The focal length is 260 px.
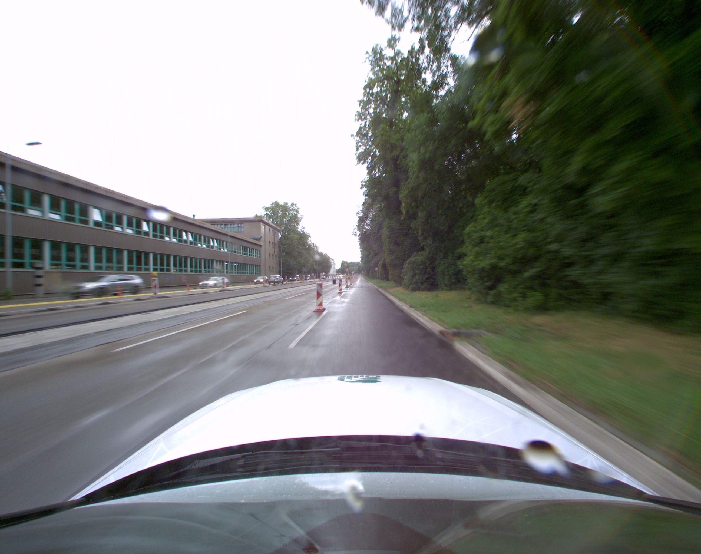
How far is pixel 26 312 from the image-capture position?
936 cm

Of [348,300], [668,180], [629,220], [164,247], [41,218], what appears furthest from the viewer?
[164,247]

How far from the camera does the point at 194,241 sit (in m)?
41.8

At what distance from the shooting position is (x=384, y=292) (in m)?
22.7

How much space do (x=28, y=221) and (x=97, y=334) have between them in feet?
82.3

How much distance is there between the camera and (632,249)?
511cm

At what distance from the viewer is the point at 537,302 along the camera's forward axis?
847 centimetres

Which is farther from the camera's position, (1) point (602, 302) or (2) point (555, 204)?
(2) point (555, 204)

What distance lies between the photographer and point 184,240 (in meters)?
39.7

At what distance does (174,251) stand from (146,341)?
38250mm

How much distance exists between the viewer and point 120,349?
16.9ft

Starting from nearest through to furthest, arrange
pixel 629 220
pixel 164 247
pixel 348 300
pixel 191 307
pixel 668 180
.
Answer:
1. pixel 668 180
2. pixel 629 220
3. pixel 191 307
4. pixel 348 300
5. pixel 164 247

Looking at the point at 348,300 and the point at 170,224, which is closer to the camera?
the point at 348,300

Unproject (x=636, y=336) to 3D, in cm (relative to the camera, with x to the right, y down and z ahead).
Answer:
(473, 102, 442)

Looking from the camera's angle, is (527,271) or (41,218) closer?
(527,271)

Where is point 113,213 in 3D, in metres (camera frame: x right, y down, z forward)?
(-26.06, -6.59, 28.26)

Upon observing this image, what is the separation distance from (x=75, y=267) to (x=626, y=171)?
4174cm

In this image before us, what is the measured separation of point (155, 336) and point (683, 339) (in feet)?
32.4

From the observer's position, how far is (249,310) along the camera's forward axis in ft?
35.7

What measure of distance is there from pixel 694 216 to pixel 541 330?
279 centimetres

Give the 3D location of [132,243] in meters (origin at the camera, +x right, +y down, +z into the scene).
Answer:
(-25.77, -3.62, 30.26)

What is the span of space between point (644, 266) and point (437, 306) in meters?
5.81

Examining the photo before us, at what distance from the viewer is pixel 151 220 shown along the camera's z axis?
33.2 m
